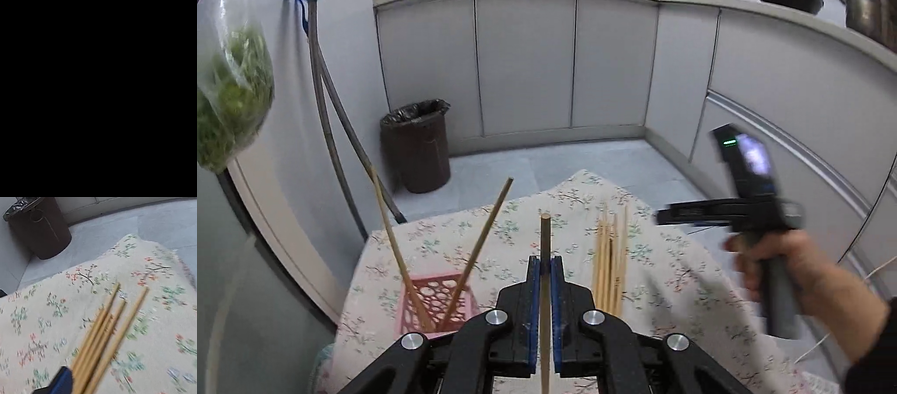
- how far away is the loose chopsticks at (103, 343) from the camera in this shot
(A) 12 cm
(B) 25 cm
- (B) 25 cm
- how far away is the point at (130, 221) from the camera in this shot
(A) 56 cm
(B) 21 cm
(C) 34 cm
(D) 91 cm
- (D) 91 cm
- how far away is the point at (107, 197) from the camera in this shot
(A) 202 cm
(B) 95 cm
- (B) 95 cm
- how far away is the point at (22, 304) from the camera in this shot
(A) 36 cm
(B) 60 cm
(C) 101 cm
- (A) 36 cm
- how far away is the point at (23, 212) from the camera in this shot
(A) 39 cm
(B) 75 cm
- (B) 75 cm
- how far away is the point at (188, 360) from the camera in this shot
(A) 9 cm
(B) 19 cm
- (B) 19 cm
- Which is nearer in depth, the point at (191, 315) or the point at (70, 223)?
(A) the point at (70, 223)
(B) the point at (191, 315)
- (B) the point at (191, 315)
